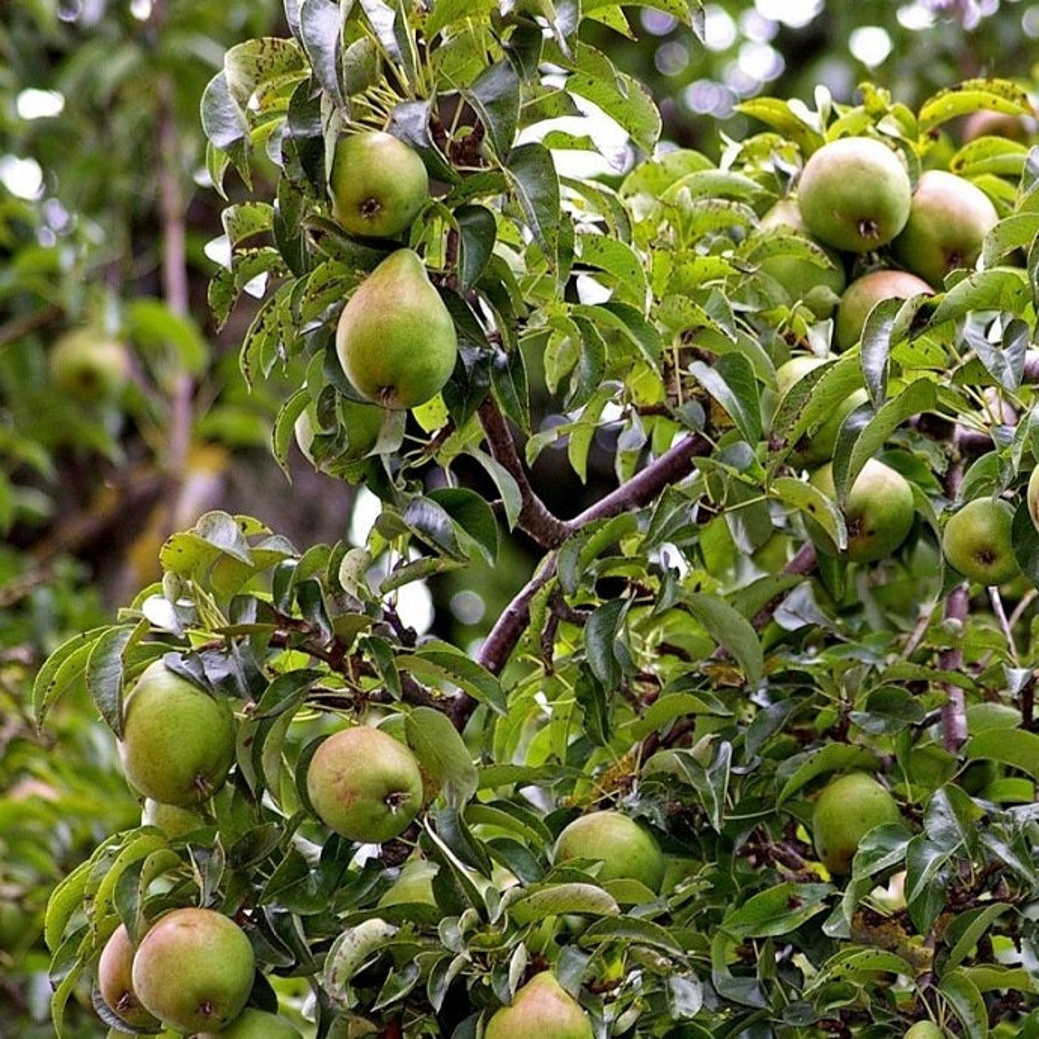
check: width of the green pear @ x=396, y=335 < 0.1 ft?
No
